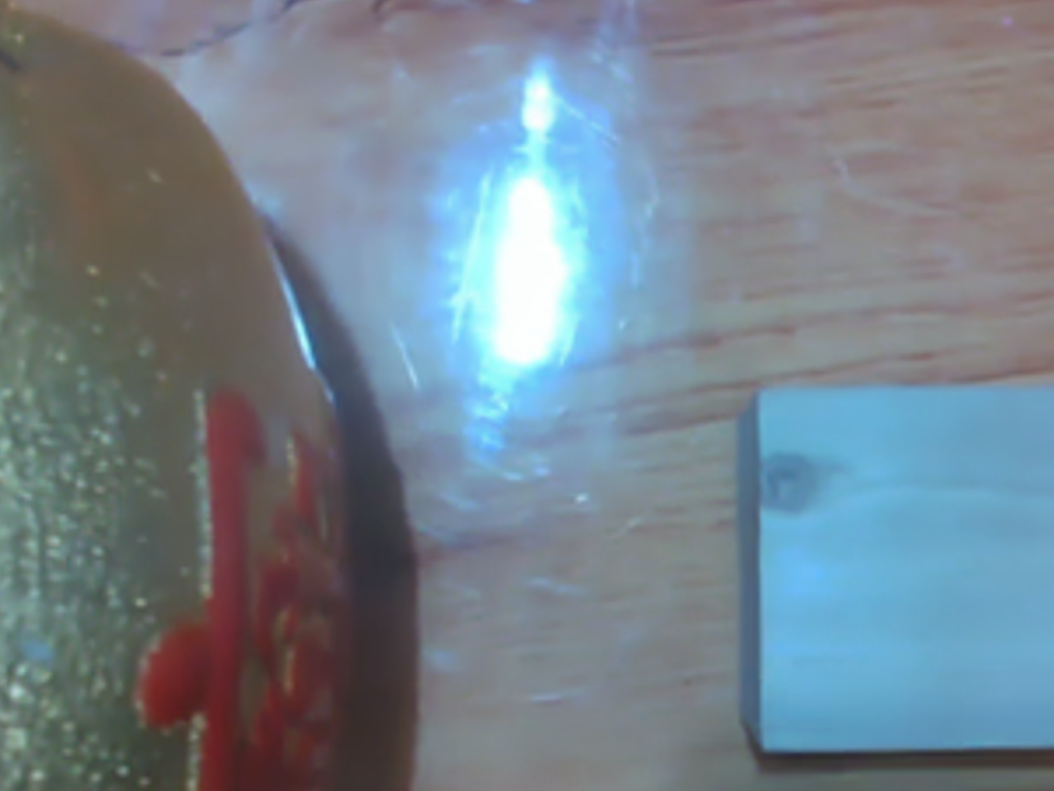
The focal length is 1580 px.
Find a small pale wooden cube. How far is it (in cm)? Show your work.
Location: (936, 519)
Edge pixels: (933, 390), (940, 751)
Apparent span = √((940 − 933)² + (751 − 390)²) = 361 px
Physical span ≈ 4.8 cm
Distance from the camera = focal length × physical span / apparent span = 1580 × 4.8 / 361 = 21.0 cm
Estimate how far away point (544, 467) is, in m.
0.257
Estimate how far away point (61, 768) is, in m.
0.151
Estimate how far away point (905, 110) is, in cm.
26.2
